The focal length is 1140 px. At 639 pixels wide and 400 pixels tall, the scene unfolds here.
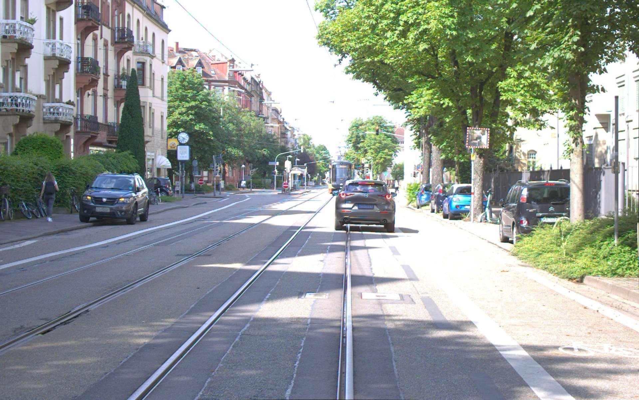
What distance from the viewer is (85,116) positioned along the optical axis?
71242 mm

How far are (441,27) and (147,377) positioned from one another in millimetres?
31859

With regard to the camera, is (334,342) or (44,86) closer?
(334,342)

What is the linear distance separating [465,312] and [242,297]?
9.85 ft

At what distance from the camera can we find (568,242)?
2242 centimetres

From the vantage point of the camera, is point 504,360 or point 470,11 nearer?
point 504,360

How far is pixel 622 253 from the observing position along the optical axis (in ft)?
62.1

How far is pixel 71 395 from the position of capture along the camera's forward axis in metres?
8.08

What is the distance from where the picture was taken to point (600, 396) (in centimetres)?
846

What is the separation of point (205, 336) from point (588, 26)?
15.8 meters

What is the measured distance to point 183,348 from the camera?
1036 cm

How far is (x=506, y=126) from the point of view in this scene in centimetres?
4216

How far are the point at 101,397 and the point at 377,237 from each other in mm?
21767

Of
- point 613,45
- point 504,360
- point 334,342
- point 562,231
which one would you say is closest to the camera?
point 504,360

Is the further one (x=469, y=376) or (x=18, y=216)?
(x=18, y=216)

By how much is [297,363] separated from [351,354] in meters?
0.88

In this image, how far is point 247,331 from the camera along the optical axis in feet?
37.8

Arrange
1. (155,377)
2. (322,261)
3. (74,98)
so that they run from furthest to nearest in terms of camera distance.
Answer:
1. (74,98)
2. (322,261)
3. (155,377)

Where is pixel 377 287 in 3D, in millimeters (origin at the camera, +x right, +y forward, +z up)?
(865, 16452, -1309)

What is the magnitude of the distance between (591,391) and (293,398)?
2.35 metres

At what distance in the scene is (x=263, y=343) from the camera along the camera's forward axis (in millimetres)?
10762

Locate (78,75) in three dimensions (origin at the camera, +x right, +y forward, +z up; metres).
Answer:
(-14.46, 69.04, 7.21)

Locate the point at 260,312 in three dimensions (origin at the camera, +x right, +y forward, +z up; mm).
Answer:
(-659, 13178, -1338)
